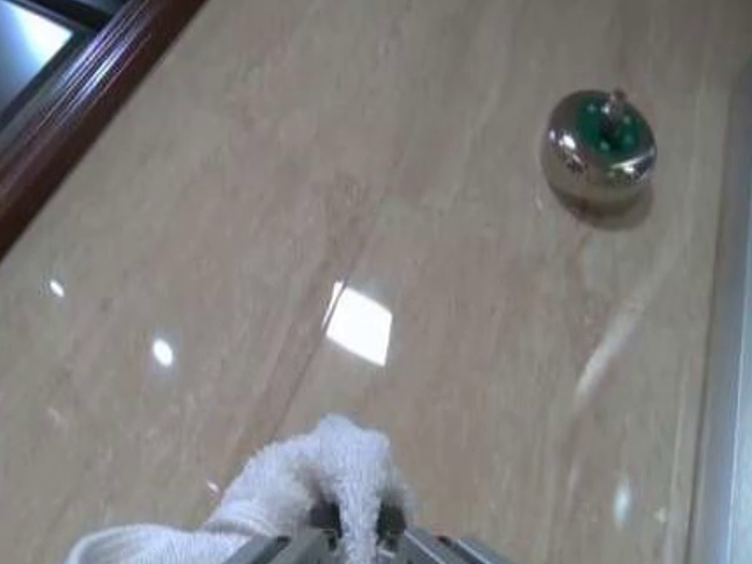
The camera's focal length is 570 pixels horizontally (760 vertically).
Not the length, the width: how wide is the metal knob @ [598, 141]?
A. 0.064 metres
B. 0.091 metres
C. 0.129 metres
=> B
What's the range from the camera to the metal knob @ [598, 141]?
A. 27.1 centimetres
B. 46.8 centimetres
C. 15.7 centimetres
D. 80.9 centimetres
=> B
